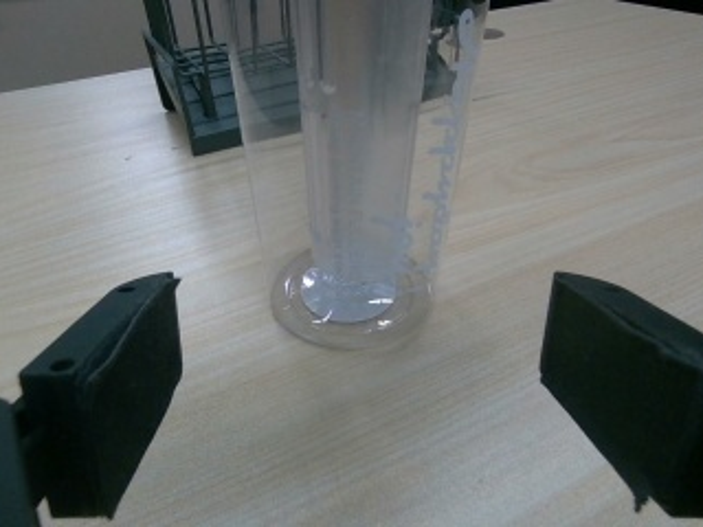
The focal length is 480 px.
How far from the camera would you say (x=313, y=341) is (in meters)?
0.183

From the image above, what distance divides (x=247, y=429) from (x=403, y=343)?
0.217ft

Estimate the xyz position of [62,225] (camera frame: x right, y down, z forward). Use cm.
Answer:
(-15.6, -2.1, 24.8)

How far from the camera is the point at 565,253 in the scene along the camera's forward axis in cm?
23.2

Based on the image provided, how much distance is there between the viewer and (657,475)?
7.4cm

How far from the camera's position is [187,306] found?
20.0 centimetres

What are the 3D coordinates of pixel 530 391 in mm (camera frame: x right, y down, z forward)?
(62, 45, 168)

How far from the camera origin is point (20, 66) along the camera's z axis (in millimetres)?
1303

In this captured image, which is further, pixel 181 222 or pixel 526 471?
pixel 181 222

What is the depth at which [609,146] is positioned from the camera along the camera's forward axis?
32.5 centimetres

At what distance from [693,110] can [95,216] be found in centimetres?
42.5

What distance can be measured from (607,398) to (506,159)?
0.246 metres

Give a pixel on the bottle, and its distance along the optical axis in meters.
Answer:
(356, 165), 0.139 meters

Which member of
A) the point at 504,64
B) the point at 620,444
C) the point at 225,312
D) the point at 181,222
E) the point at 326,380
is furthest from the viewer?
the point at 504,64

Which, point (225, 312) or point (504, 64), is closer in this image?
point (225, 312)

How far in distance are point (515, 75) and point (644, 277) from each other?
0.283 m

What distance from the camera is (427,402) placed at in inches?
6.45

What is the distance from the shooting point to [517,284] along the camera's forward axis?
0.700 feet
